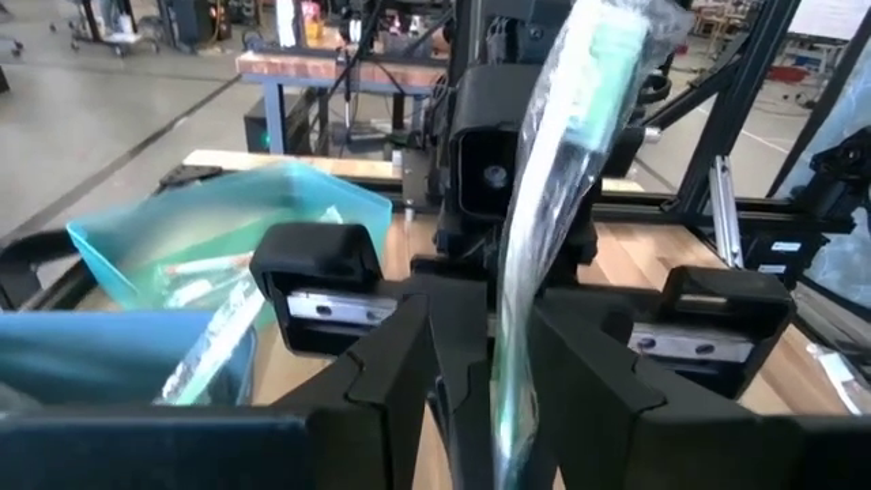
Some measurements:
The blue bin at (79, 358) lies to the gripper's left.
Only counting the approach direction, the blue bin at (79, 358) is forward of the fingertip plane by 155mm.
